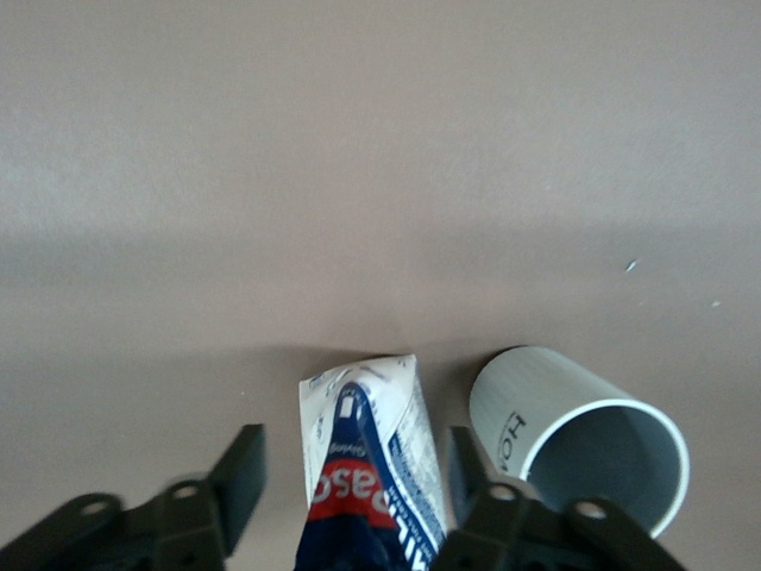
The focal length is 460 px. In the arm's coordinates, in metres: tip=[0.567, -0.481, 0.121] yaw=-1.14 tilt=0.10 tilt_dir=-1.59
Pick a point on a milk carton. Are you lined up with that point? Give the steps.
Milk carton: at (366, 474)
Spot straight below the gripper: (355, 464)
Offset right in the picture ≈ 0.004 m
Offset up in the picture ≈ 0.010 m (measured in the arm's xy plane; from this camera angle, the point appears below the landing spot)
Picture right, in the arm's axes = (cos(yaw), sin(yaw)) = (cos(-1.14), sin(-1.14)) = (0.418, -0.909)
Picture up, in the arm's axes = (-sin(yaw), cos(yaw)) = (0.909, 0.418)
Move = offset right * picture right + offset up * picture up = 0.004 * (0.418, -0.909) + 0.010 * (0.909, 0.418) = (0.011, 0.001) m
Goal = tip + move = (0.567, -0.481) + (0.011, 0.001) = (0.578, -0.480) m
Distance to move = sqrt(0.011^2 + 0.001^2) = 0.011 m
Lined up (within 0.02 m)? 0.011 < 0.02, so yes
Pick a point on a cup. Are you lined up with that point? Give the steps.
Cup: at (579, 443)
Spot straight below the gripper: (355, 464)
Offset right in the picture ≈ 0.141 m
Offset up in the picture ≈ -0.052 m (measured in the arm's xy plane; from this camera angle, the point appears above the landing spot)
Picture right, in the arm's axes = (cos(yaw), sin(yaw)) = (cos(-1.14), sin(-1.14)) = (0.418, -0.909)
Picture up, in the arm's axes = (-sin(yaw), cos(yaw)) = (0.909, 0.418)
Move = offset right * picture right + offset up * picture up = 0.141 * (0.418, -0.909) + (-0.052) * (0.909, 0.418) = (0.012, -0.150) m
Goal = tip + move = (0.567, -0.481) + (0.012, -0.150) = (0.579, -0.631) m
Distance to move = sqrt(0.012^2 + (-0.150)^2) = 0.150 m
Lined up (within 0.02 m)? 0.150 >= 0.02, so no
